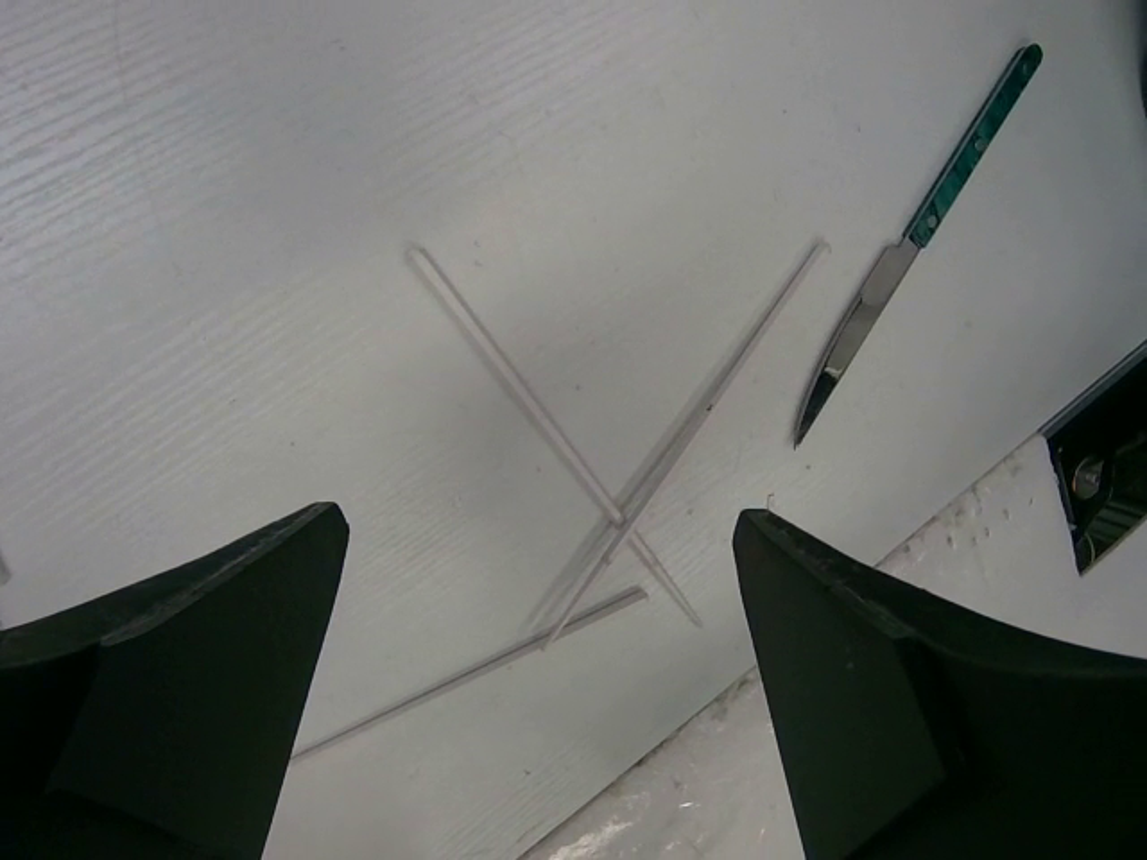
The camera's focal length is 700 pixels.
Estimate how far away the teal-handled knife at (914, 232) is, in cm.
34.8
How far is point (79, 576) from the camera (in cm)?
25.1
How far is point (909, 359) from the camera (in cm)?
37.2
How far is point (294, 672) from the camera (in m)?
0.12
